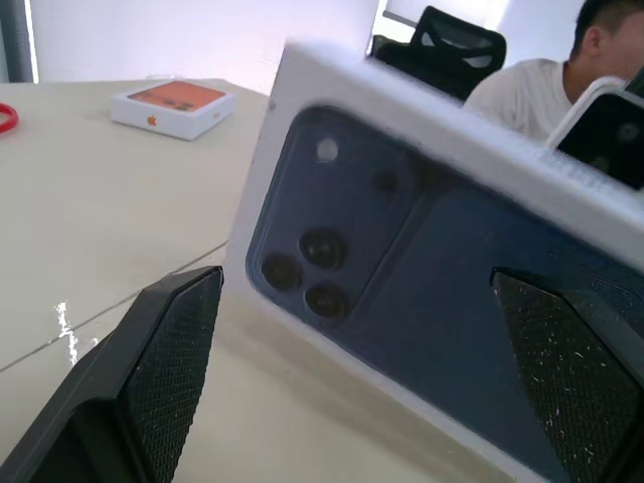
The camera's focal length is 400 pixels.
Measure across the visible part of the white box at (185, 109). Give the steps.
True size ≈ 13.6 cm
Edge pixels: (121, 94), (222, 118)
Apparent size = √((222 - 121)² + (118 - 94)²) = 104 px
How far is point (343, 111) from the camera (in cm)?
11.9
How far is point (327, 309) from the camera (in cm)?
14.7
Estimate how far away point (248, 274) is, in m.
0.159
